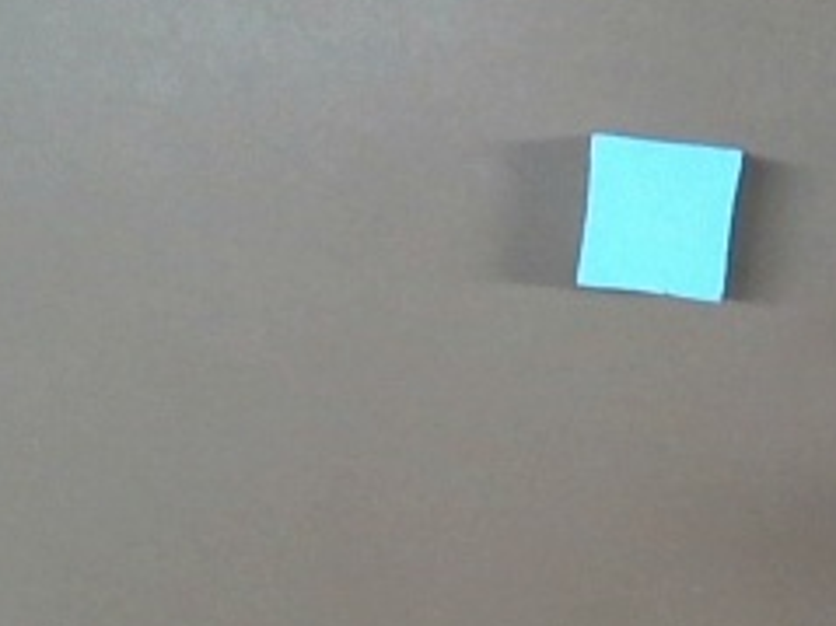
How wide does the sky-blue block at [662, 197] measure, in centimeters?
5.7
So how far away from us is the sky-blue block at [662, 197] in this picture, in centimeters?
53.5
